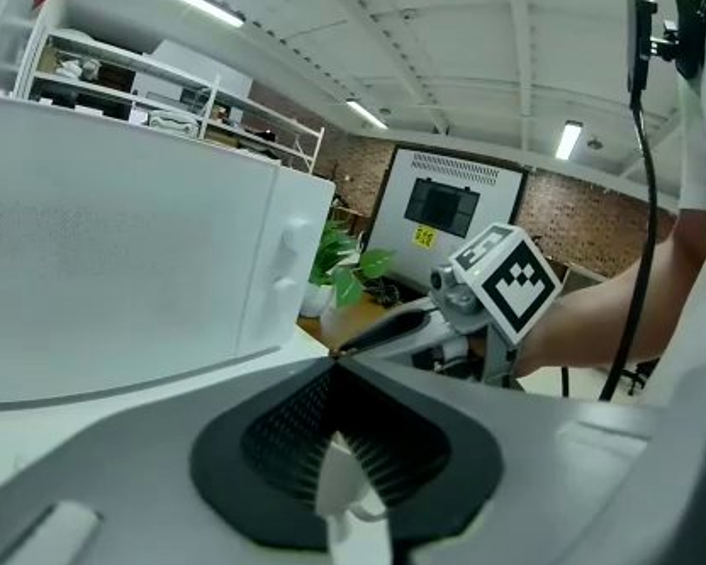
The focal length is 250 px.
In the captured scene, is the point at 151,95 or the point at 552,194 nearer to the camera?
the point at 151,95

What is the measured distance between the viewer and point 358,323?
61.1 cm

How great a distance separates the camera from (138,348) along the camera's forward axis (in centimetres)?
19.4

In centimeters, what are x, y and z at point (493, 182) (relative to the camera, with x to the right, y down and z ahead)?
(39.5, -26.5, 63.8)

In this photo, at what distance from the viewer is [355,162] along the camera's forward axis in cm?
459.6

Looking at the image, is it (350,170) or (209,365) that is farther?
(350,170)

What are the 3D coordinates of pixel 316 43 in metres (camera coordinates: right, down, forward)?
(-0.423, -3.179, 2.508)

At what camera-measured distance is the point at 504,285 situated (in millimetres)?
182

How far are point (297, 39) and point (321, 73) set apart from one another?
2.894 feet

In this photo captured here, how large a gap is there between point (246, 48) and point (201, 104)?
1190 millimetres

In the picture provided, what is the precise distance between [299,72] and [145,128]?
4.30m

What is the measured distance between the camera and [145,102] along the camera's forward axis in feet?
5.75

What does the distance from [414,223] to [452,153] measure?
0.24 metres

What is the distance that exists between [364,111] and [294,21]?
189.6 cm

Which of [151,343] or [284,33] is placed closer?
[151,343]

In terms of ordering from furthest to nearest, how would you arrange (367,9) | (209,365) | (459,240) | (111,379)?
1. (367,9)
2. (459,240)
3. (209,365)
4. (111,379)

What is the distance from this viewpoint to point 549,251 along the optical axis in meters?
3.79

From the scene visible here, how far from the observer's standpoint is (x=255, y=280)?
273mm

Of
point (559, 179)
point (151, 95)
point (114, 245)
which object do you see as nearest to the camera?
point (114, 245)

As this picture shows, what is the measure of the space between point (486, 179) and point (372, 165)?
4.26 metres

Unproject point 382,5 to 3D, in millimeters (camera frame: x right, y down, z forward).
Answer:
(374, -2640, 1632)

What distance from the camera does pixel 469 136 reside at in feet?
13.48

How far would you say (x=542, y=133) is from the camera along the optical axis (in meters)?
3.14
